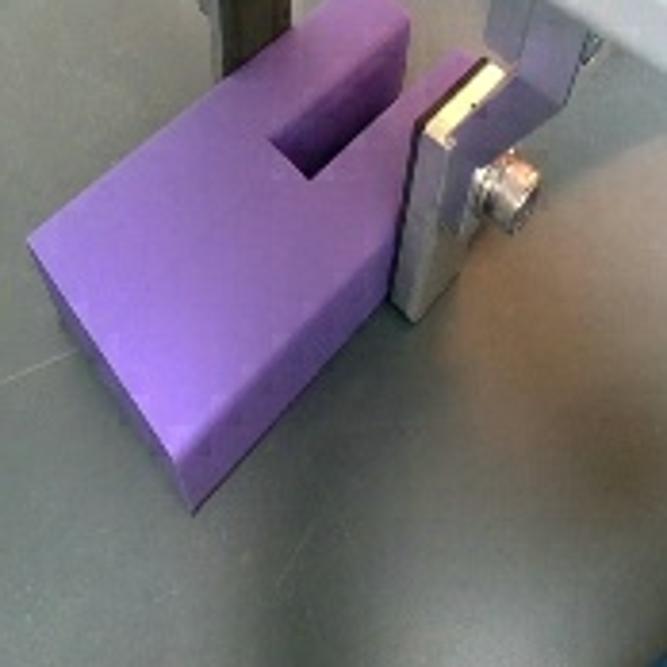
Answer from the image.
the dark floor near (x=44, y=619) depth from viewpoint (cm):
11
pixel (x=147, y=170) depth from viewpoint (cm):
13
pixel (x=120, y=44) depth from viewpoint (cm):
18
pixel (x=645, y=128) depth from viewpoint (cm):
17
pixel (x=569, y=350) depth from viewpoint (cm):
14
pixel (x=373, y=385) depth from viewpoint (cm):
13
